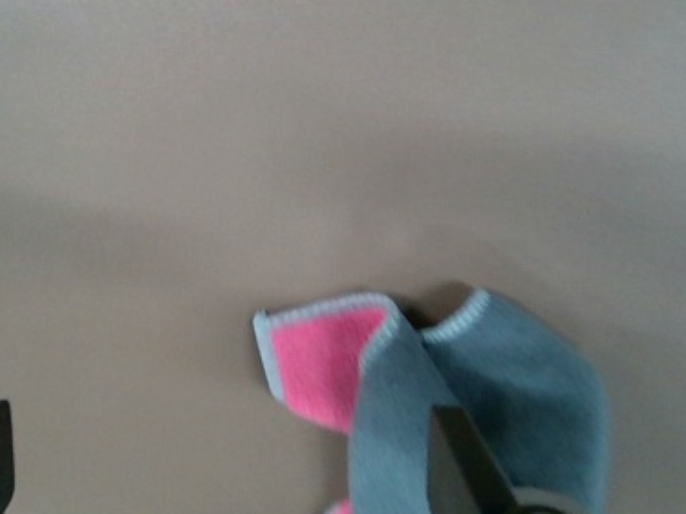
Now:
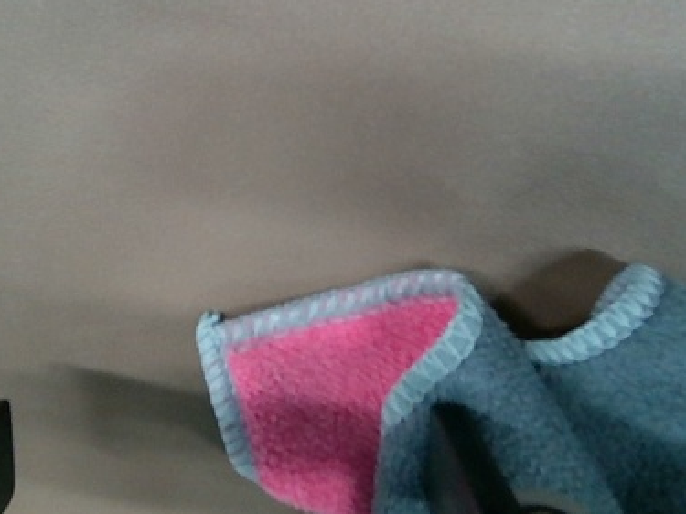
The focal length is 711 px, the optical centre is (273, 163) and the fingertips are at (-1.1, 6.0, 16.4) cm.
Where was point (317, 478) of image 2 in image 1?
[317, 402]
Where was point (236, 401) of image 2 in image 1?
[275, 359]
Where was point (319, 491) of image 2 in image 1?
[317, 409]
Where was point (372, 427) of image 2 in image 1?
[345, 372]
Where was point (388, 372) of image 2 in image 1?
[355, 347]
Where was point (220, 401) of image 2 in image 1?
[266, 359]
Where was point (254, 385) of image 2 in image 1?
[284, 351]
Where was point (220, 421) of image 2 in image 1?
[266, 370]
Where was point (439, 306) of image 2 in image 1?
[378, 312]
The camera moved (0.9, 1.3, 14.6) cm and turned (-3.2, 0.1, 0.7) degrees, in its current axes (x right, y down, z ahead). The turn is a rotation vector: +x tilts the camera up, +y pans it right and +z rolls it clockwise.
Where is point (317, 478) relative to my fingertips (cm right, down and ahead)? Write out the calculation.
Same point in image 1: (317, 402)
Lens distortion: small
Without the rotation = (317, 402) rotated by (3.2, -0.1, -0.7) degrees = (318, 358)
Disparity in y = 358 − 478 = -120 px
Pixels from centre = 358 − 163 = 195 px
Depth = (focal length × move down − pixels from centre × move ahead) ÷ disparity = (711 × 1.3 − 195 × 14.6) ÷ (-120) = (924.3 − 2847) ÷ (-120) = -1922.7 ÷ (-120) = 16.0 cm
Right of the camera = (x − centre x) × depth ÷ focal length = (317 − 273) × 16.0 ÷ 711 = 1.0 cm
Down from the camera = (y − centre y) × depth ÷ focal length = (478 − 163) × 16.0 ÷ 711 = 7.1 cm
From the fingertips = (right, down, depth) − fingertips = (1.0, 7.1, 16.0) − (-1.1, 6.0, 16.4) = (2.1, 1.1, -0.4) cm
Between the fingers? maybe
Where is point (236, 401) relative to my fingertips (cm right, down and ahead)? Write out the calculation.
Same point in image 1: (275, 359)
Lens distortion: small
Without the rotation = (275, 359) rotated by (3.2, -0.1, -0.7) degrees = (276, 317)
Disparity in y = 317 − 401 = -84 px
Pixels from centre = 317 − 163 = 154 px
Depth = (focal length × move down − pixels from centre × move ahead) ÷ disparity = (711 × 1.3 − 154 × 14.6) ÷ (-84) = (924.3 − 2248.4) ÷ (-84) = -1324.1 ÷ (-84) = 15.8 cm
Right of the camera = (x − centre x) × depth ÷ focal length = (236 − 273) × 15.8 ÷ 711 = -0.8 cm
Down from the camera = (y − centre y) × depth ÷ focal length = (401 − 163) × 15.8 ÷ 711 = 5.3 cm
From the fingertips = (right, down, depth) − fingertips = (-0.8, 5.3, 15.8) − (-1.1, 6.0, 16.4) = (0.3, -0.7, -0.6) cm
Between the fingers? yes
